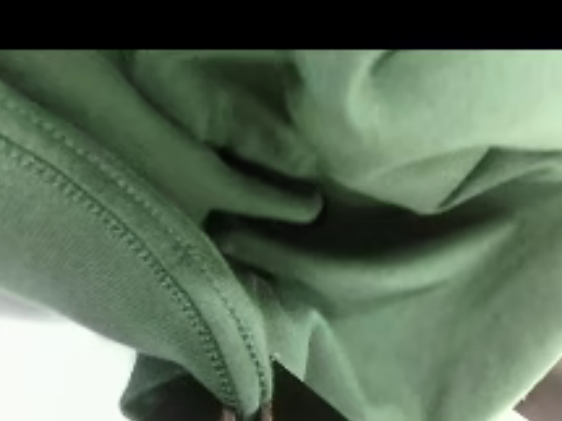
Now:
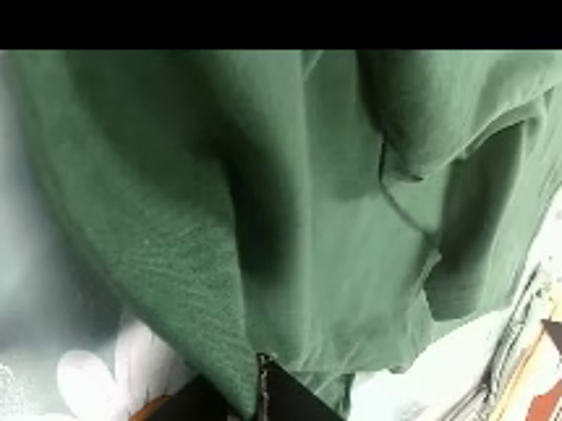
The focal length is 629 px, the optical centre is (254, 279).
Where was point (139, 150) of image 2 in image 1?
out of view
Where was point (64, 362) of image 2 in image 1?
out of view
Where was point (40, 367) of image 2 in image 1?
out of view
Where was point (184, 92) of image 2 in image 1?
out of view
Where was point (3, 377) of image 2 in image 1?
out of view
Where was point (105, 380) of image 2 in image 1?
out of view
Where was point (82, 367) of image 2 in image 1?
out of view
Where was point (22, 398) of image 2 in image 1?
out of view
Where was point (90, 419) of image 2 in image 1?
out of view
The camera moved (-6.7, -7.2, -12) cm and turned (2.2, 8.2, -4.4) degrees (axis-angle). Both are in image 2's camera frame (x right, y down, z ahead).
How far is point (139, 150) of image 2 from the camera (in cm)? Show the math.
Same point in image 1: out of view, so can't triangulate
Estimated depth: about 14.6 cm
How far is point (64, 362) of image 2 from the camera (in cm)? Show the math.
Same point in image 1: out of view, so can't triangulate
Estimated depth: about 15.8 cm
